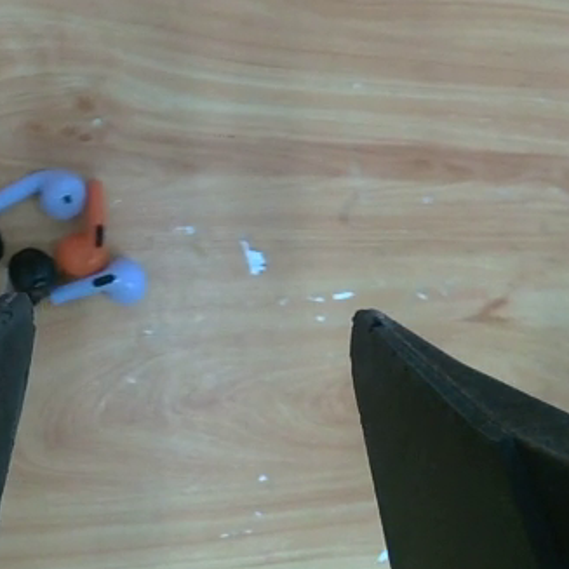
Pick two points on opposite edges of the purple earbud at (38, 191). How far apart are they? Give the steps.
True size ≈ 2.8 cm
Endpoints: (2, 188), (85, 197)
Size in pixels = √((85 - 2)² + (197 - 188)²) = 83 px
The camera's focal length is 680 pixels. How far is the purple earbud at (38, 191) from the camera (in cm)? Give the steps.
Depth = focal length · true size / size in pixels = 680 · 2.8 / 83 = 22.9 cm
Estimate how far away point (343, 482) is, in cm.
27.8
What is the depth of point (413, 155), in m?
0.279
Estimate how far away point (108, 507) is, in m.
0.247
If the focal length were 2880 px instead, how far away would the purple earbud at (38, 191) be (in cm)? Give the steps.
Depth = focal length · true size / size in pixels = 2880 · 2.8 / 83 = 97.2 cm
